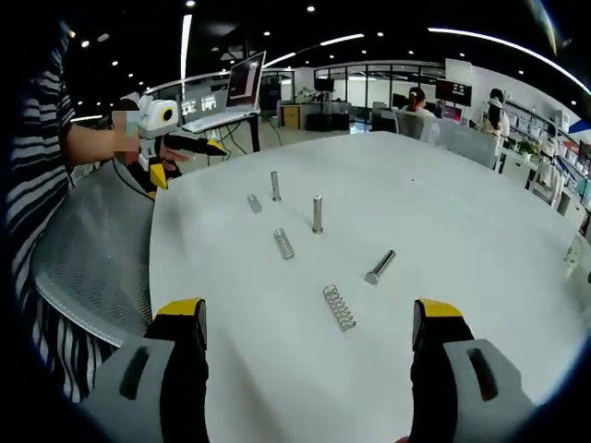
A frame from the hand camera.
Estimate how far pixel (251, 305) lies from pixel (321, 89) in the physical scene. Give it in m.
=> Roughly 5.528 metres in a straight line.
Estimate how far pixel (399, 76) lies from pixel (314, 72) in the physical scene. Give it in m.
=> Roughly 2.649 metres in a straight line.
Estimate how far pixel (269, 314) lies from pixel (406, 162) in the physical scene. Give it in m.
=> Roughly 0.597 metres in a straight line.
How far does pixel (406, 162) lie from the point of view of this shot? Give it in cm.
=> 55.6 centimetres.
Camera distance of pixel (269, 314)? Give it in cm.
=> It's 18.5 centimetres away.
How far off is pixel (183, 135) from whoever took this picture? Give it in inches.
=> That's 12.5 inches.
